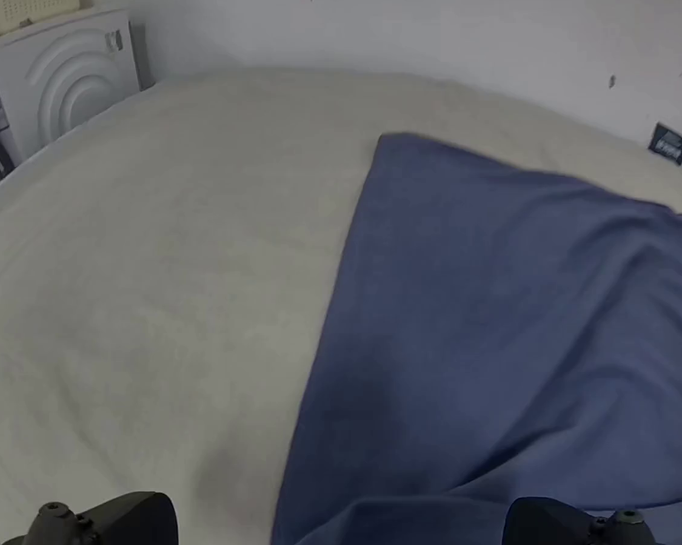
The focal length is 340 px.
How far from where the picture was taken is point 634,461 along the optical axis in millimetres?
135

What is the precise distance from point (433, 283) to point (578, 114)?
43.84 inches

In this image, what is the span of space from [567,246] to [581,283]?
0.049m

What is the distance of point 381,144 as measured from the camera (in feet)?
1.356

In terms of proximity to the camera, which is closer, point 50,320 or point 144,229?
point 50,320

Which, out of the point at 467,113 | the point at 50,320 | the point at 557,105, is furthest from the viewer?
the point at 557,105

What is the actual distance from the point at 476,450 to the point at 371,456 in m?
0.055

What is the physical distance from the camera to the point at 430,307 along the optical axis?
0.220 metres

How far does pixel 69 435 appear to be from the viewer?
0.145 meters

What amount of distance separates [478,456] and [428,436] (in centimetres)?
2.8

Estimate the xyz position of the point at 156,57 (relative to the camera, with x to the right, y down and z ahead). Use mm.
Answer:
(-692, -859, 1061)

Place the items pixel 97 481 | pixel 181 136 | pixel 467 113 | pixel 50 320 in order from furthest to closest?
pixel 467 113, pixel 181 136, pixel 50 320, pixel 97 481

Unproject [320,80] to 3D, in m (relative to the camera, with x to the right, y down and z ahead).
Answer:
(-0.049, -0.466, 0.759)

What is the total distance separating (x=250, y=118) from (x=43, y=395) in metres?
0.479

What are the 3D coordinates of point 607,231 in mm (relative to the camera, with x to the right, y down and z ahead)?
(285, -58, 302)

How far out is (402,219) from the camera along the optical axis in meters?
0.296

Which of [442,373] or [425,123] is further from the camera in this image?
[425,123]

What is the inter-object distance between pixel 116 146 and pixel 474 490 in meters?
0.635

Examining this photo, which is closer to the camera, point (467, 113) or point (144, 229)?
point (144, 229)

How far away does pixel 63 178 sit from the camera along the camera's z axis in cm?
41.1

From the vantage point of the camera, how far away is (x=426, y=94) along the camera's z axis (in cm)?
70.3

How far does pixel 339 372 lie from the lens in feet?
0.601

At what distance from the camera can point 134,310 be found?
217 millimetres
